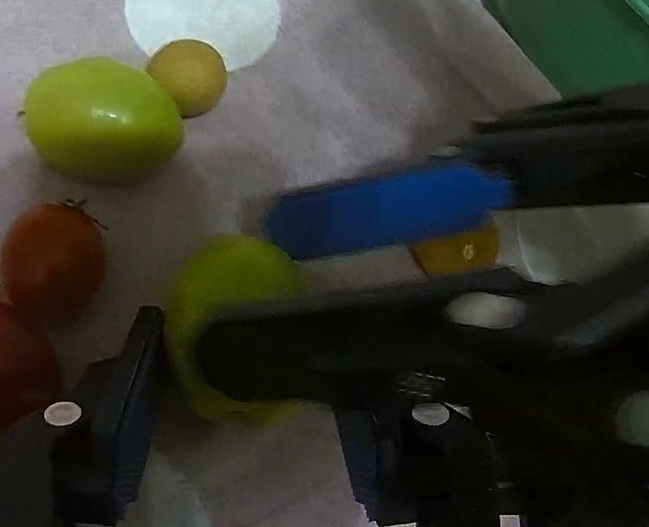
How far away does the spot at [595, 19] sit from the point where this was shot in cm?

18.8 centimeters.

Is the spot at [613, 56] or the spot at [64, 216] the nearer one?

It's the spot at [64, 216].

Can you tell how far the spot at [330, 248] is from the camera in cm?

12.5 centimeters or so.

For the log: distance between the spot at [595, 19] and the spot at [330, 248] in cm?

Estimated: 17.8 centimeters.

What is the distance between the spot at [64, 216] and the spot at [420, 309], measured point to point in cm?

Close to 8.8 centimeters.

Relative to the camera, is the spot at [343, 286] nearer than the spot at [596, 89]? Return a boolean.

true

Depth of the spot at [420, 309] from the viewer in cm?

The camera is 6.9 centimeters from the spot at [420, 309].

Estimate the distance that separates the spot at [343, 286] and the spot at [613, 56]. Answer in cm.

It's about 17.2 centimeters.

